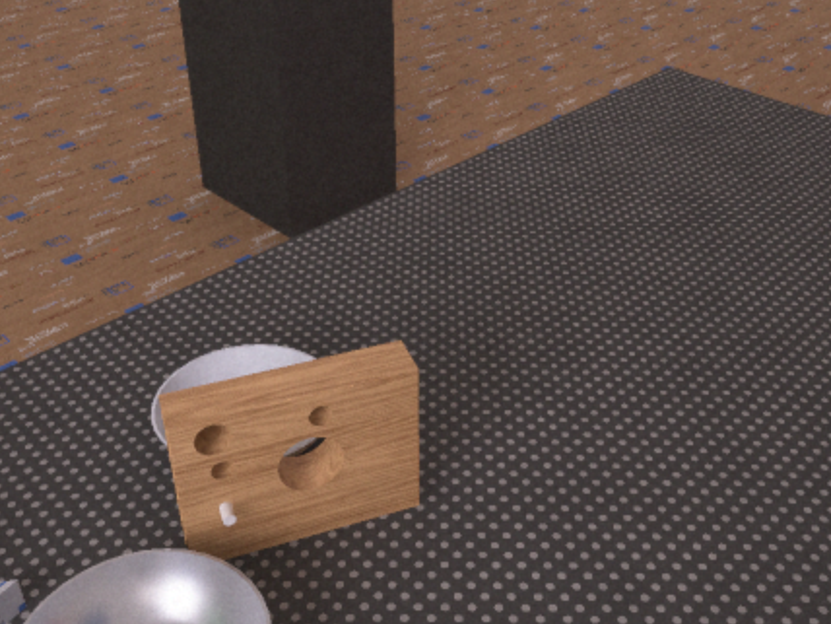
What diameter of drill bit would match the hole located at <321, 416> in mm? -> About 20 mm.
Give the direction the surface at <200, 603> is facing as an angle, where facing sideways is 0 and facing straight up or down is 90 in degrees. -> About 41 deg.
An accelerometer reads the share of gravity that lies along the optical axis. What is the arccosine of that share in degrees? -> About 55 deg.
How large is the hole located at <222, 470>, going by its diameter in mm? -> About 18 mm.
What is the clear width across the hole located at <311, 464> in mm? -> About 55 mm.
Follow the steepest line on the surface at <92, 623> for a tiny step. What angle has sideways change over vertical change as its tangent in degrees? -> About 42 deg.
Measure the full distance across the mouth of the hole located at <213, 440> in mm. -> About 29 mm.
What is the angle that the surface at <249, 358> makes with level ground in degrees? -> About 56 deg.
